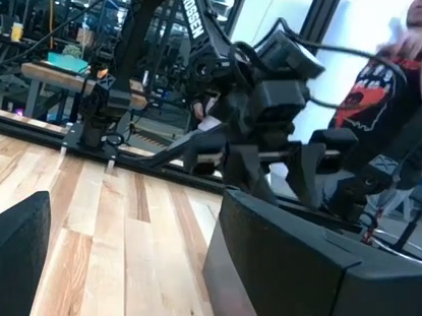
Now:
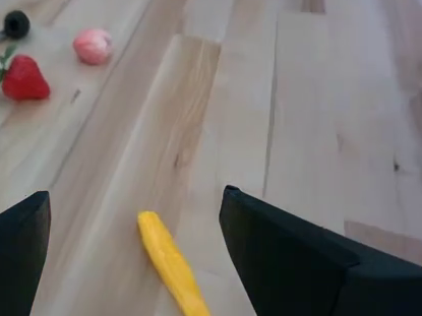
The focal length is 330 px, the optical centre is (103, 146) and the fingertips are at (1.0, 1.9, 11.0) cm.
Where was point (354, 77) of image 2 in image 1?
[168, 261]
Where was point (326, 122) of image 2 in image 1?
[155, 287]
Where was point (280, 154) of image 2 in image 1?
[131, 306]
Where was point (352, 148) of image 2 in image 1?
[169, 302]
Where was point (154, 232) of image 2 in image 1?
out of view
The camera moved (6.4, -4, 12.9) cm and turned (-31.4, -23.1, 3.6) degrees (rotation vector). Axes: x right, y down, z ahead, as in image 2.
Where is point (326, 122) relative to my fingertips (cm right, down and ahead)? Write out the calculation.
Same point in image 1: (155, 287)
Lens distortion: small
Without the rotation = (155, 287) rotated by (31.4, 23.1, -3.6) degrees = (306, 94)
Shift in y = 94 - 122 = -28 px
Pixels from centre = 94 - 146 = -52 px
Depth = (focal length * move down - pixels from centre * move ahead) / shift = (330 * (-4) - (-52) * 12.9) / (-28) = (-1320 - (-670.8)) / (-28) = -649.2 / (-28) = 23.2 cm
Right of the camera ≈ 15.9 cm
Down from the camera ≈ -1.7 cm
From the fingertips = (right, down, depth) - fingertips = (15.9, -1.7, 23.2) - (1.0, 1.9, 11.0) = (14.9, -3.6, 12.2) cm
Between the fingers? no
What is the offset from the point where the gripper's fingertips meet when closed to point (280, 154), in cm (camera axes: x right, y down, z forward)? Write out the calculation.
Same point in image 1: (131, 306)
Lens distortion: small
Without the rotation = (131, 306) rotated by (31.4, 23.1, -3.6) degrees = (275, 112)
Shift in y = 112 - 154 = -42 px
Pixels from centre = 112 - 146 = -34 px
Depth = (focal length * move down - pixels from centre * move ahead) / shift = (330 * (-4) - (-34) * 12.9) / (-42) = (-1320 - (-438.6)) / (-42) = -881.4 / (-42) = 21.0 cm
Right of the camera = (x - centre x) * depth / focal length = (280 - 103) * 21.0 / 330 = 11.3 cm
Down from the camera = (y - centre y) * depth / focal length = (154 - 146) * 21.0 / 330 = 0.5 cm
From the fingertips = (right, down, depth) - fingertips = (11.3, 0.5, 21.0) - (1.0, 1.9, 11.0) = (10.3, -1.4, 10.0) cm
Between the fingers? no
